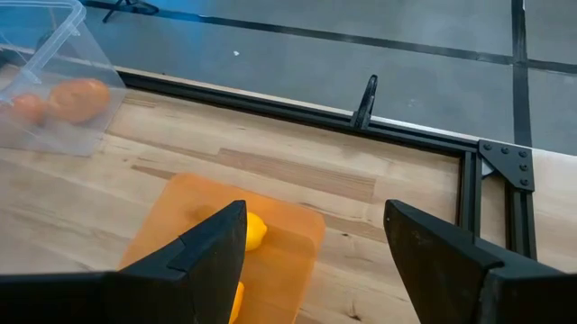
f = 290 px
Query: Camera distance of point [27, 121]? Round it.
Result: Roughly 14 in.
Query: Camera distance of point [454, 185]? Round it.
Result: Roughly 15 in.
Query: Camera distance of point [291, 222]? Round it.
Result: Roughly 14 in.
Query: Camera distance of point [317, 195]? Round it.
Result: Roughly 15 in.
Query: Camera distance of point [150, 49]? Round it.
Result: Roughly 79 in.
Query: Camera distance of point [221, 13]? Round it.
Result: Roughly 84 in.
